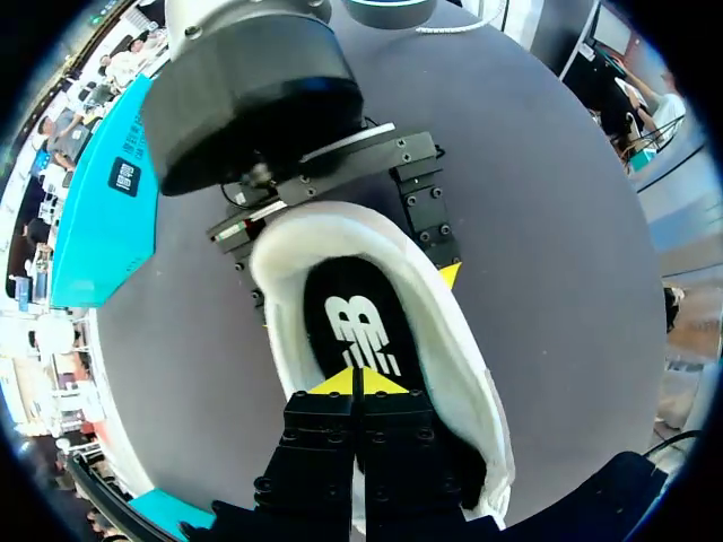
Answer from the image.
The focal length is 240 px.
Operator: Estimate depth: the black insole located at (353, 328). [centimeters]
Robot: The camera is 13.6 centimeters from the black insole located at (353, 328).
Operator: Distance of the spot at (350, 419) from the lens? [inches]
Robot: It's roughly 2.9 inches from the lens.
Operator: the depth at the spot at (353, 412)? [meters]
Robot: About 0.079 meters from the camera.
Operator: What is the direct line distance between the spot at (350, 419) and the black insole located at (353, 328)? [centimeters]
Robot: About 6.5 centimeters, straight-line.
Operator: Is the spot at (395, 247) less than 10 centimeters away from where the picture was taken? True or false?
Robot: True.
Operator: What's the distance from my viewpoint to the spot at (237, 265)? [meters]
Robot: It's roughly 0.129 meters from the lens.
